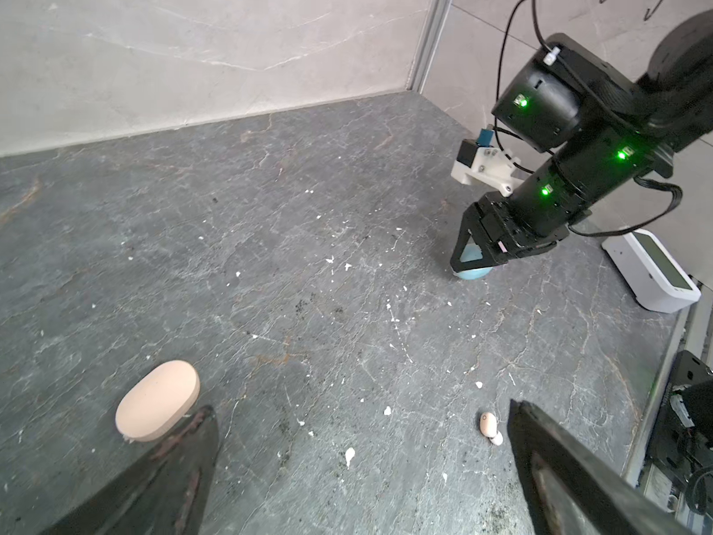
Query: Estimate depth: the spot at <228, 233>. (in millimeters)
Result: About 389 millimeters
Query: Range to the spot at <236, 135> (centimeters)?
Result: About 50.6 centimeters
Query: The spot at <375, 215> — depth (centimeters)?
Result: About 46.4 centimeters
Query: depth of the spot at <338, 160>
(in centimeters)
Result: About 52.6 centimeters
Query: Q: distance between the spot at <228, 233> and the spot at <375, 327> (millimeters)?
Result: About 218 millimeters
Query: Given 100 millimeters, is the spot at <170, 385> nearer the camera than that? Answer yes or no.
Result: No
